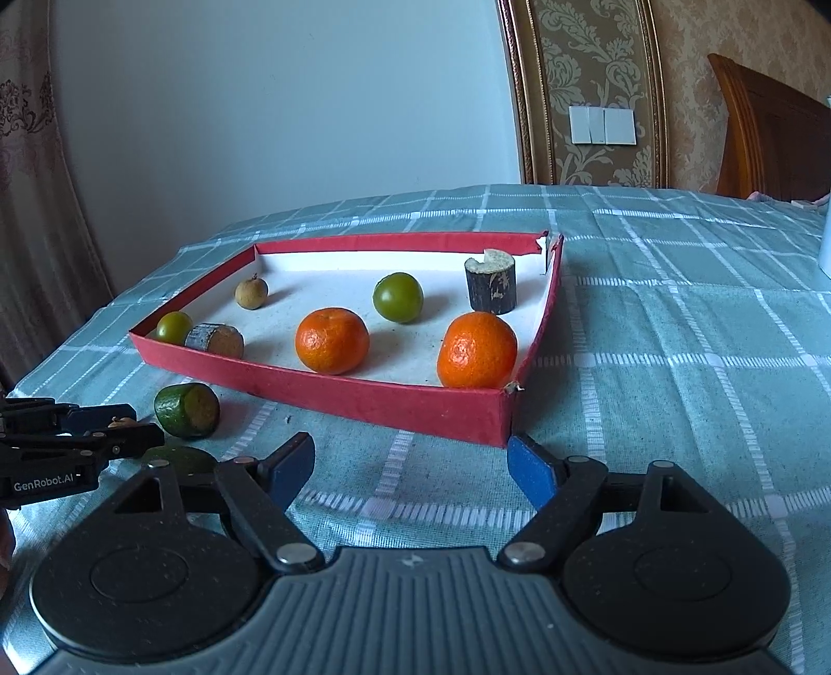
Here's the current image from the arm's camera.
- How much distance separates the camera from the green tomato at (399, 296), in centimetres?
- I'd say 25.8 cm.
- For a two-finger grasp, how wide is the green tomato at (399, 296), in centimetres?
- Looks like 3.4 cm.
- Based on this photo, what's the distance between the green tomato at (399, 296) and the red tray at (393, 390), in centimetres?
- Approximately 10.5 cm.
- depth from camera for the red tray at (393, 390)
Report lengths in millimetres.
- That's 166 mm.
